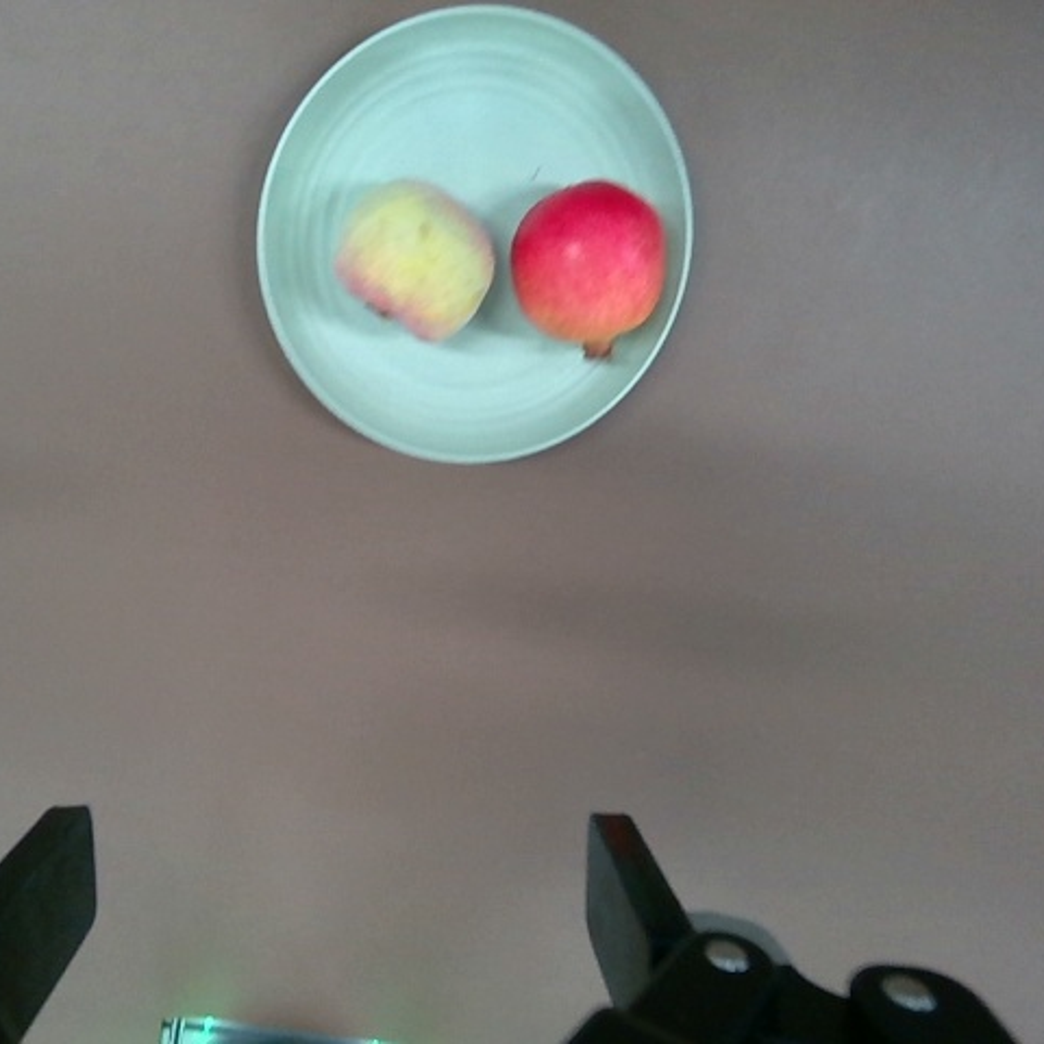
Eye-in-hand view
### On a mirror-reversed display of this view, which side of the red fruit located at (588, 266) would the peach-like fruit located at (416, 257) show up on, left or right?
(a) right
(b) left
(a) right

### Would a leftward swipe starting at the peach-like fruit located at (416, 257), as seen by the camera, head toward the red fruit located at (588, 266)?
(a) yes
(b) no
(b) no

